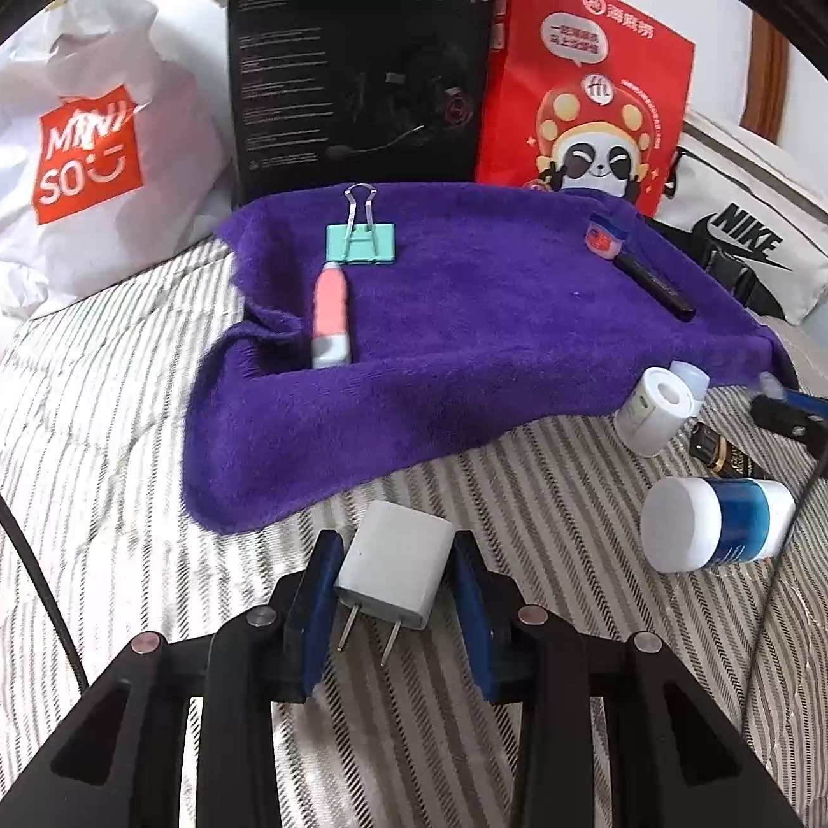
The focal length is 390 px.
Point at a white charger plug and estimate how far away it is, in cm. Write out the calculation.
Location: (392, 571)
Edge pixels: (340, 569), (434, 599)
Apparent span = sqrt((434 - 340)^2 + (599 - 569)^2) = 99 px
True span ≈ 2.6 cm
Depth = focal length * true span / apparent span = 390 * 2.6 / 99 = 10.2 cm
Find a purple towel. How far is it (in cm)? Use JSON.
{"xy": [495, 326], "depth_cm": 19.4}
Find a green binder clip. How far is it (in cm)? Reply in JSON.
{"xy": [371, 242], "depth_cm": 22.2}
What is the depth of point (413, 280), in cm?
21.7
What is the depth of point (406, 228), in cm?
25.9
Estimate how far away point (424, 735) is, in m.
0.092
